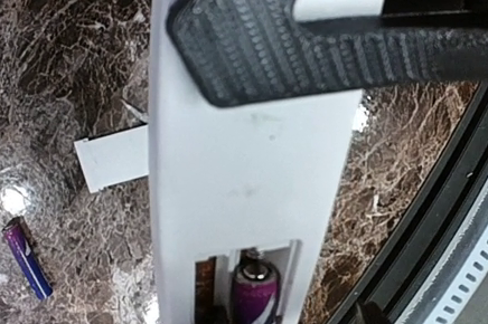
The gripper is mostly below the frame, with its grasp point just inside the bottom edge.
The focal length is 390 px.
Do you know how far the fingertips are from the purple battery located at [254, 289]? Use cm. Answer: approx 2.3cm
